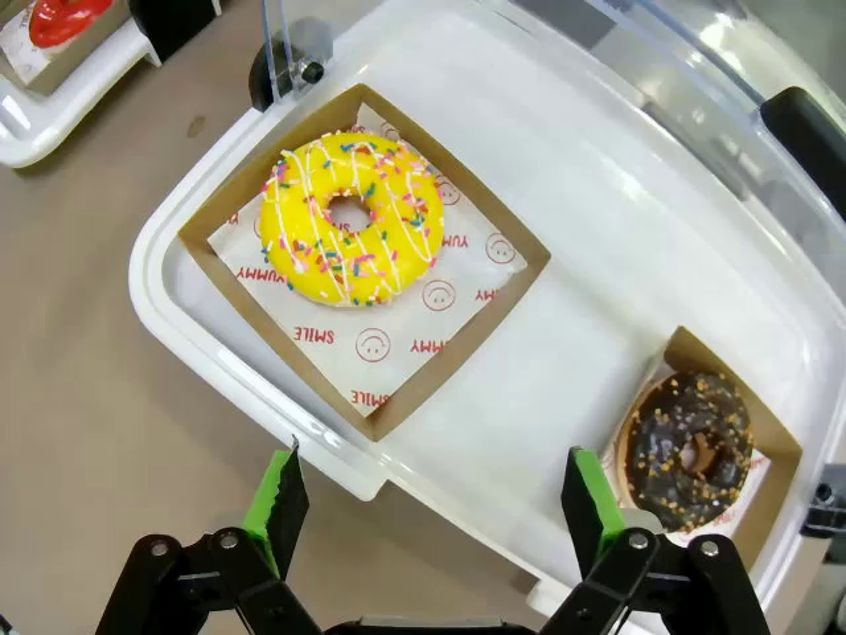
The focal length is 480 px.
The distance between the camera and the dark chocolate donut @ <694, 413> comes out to 22.6 cm.
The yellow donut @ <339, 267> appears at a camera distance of 21.6 cm.
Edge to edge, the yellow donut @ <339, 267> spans 8.9 cm.
